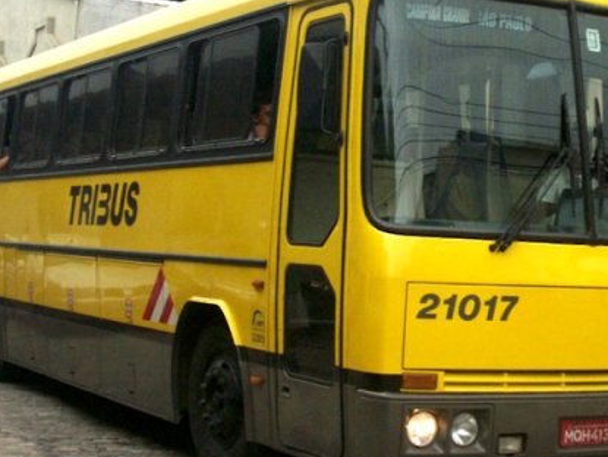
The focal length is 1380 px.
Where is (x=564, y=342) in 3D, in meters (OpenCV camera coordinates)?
(1.31, 0.57, 6.90)

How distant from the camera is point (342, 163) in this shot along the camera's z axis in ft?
22.6

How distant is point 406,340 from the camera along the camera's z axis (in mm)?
6552

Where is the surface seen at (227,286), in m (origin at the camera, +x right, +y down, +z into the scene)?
(-0.44, 0.34, 8.10)

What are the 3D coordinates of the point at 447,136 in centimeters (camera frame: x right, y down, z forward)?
(71, -45, 680)

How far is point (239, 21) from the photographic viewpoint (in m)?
8.39

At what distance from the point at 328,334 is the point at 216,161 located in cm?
188

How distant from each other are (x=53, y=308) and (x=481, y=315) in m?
5.55

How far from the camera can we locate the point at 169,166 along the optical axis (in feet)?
29.9

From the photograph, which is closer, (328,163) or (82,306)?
(328,163)

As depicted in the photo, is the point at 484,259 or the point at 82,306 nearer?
the point at 484,259

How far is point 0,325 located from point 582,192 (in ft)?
24.4

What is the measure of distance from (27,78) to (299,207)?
240 inches

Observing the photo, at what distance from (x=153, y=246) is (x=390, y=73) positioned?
298 cm

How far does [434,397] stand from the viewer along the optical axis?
656 centimetres

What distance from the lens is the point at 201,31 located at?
8934 millimetres

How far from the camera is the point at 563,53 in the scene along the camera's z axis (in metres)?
7.17

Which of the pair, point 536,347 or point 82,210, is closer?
point 536,347

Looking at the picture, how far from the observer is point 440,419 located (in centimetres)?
658

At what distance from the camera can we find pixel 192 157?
8.77 metres

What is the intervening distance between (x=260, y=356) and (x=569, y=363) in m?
1.72
